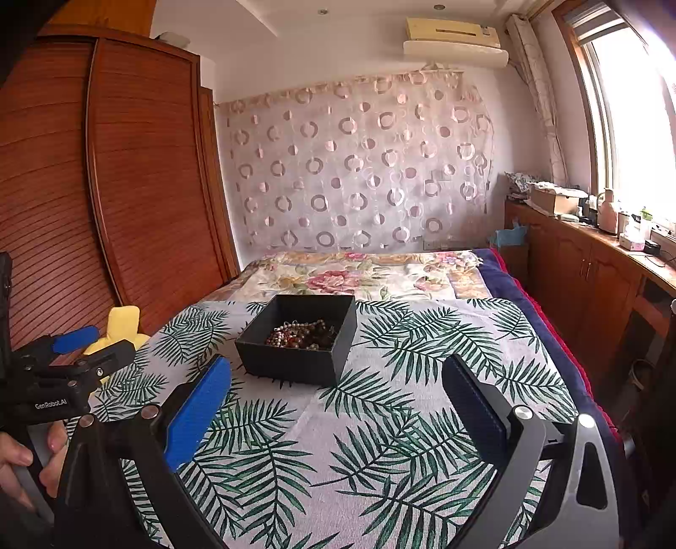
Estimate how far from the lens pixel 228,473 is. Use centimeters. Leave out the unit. 18.5
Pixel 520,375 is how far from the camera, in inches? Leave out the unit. 9.5
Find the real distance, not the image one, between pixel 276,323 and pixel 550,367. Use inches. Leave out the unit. 15.7
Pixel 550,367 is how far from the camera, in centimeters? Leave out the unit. 23.1
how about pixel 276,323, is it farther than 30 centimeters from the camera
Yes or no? Yes.
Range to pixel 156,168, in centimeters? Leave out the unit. 86.5
